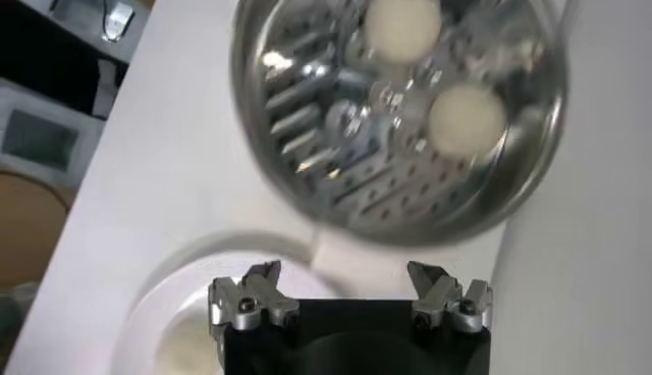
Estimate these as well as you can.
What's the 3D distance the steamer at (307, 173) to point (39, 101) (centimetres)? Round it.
Approximately 96 cm.
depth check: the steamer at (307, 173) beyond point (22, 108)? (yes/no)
No.
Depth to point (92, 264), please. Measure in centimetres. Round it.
Approximately 43 cm.
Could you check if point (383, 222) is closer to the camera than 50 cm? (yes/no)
Yes.
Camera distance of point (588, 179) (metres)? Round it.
Approximately 0.54 m.
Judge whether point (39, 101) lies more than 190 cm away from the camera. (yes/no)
No.
